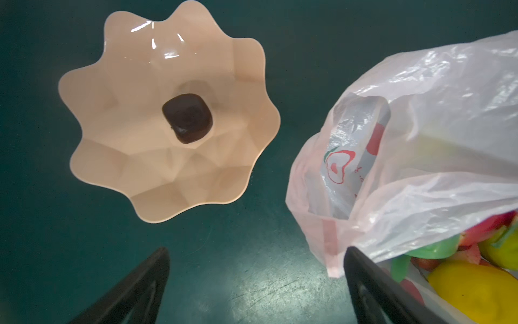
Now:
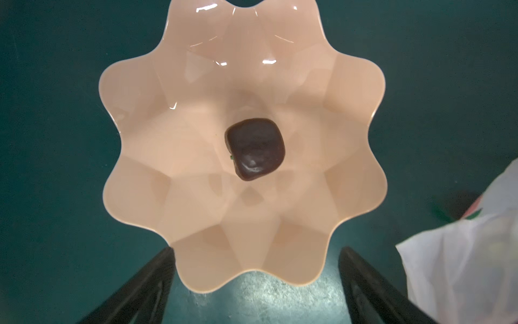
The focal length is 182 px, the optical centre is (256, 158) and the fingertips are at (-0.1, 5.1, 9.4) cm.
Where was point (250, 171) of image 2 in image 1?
[183, 130]
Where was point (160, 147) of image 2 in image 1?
[116, 133]
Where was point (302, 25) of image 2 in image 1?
[204, 25]
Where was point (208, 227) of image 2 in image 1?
[163, 184]
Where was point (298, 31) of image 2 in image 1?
[204, 30]
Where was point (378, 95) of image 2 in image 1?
[262, 60]
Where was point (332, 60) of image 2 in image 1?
[231, 44]
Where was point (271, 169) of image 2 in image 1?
[200, 127]
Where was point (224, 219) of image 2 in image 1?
[176, 179]
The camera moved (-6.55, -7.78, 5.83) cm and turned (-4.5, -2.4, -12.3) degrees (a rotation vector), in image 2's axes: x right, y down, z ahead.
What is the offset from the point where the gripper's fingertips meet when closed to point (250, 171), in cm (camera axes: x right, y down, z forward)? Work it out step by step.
Match in image 1: (183, 130)
Lens distortion: small
With the camera's turn undone = (183, 130) rotated by (4.5, 2.4, 12.3) degrees = (200, 102)
Disparity in y = 102 - 171 = -69 px
Pixels from centre = 102 - 158 = -56 px
Depth = (focal length * move down - pixels from centre * move ahead) / disparity = (182 * (-7.78) - (-56) * 5.83) / (-69) = (-1415.96 - (-326.48)) / (-69) = -1089.48 / (-69) = 15.8 cm
Right of the camera = (x - centre x) * depth / focal length = (250 - 256) * 15.8 / 182 = -0.5 cm
Down from the camera = (y - centre y) * depth / focal length = (171 - 158) * 15.8 / 182 = 1.1 cm
From the fingertips = (right, down, depth) - fingertips = (-0.5, 1.1, 15.8) - (-0.1, 5.1, 9.4) = (-0.4, -4.0, 6.4) cm
Between the fingers? no
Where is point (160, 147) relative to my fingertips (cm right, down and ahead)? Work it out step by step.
Match in image 1: (116, 133)
Lens distortion: small
With the camera's turn undone = (116, 133) rotated by (4.5, 2.4, 12.3) degrees = (135, 91)
Disparity in y = 91 - 147 = -56 px
Pixels from centre = 91 - 158 = -67 px
Depth = (focal length * move down - pixels from centre * move ahead) / disparity = (182 * (-7.78) - (-67) * 5.83) / (-56) = (-1415.96 - (-390.61)) / (-56) = -1025.35 / (-56) = 18.3 cm
Right of the camera = (x - centre x) * depth / focal length = (160 - 256) * 18.3 / 182 = -9.7 cm
Down from the camera = (y - centre y) * depth / focal length = (147 - 158) * 18.3 / 182 = -1.1 cm
From the fingertips = (right, down, depth) - fingertips = (-9.7, -1.1, 18.3) - (-0.1, 5.1, 9.4) = (-9.6, -6.2, 8.9) cm
Between the fingers? no
